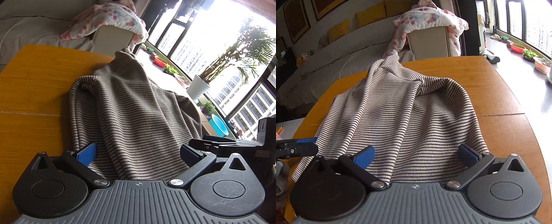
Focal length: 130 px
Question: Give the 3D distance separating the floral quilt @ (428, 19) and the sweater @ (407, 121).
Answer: Around 662 mm, point to point.

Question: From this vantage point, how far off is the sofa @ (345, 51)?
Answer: Its depth is about 1345 mm.

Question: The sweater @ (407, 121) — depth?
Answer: Roughly 171 mm from the viewpoint.

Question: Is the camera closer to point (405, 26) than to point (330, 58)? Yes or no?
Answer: yes

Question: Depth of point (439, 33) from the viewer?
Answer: Estimated at 624 mm.

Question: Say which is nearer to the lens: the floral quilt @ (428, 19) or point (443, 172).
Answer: It's point (443, 172).

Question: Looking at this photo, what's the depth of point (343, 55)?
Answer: I'd say 1370 mm.

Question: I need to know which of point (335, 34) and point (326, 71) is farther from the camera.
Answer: Point (335, 34) is further.

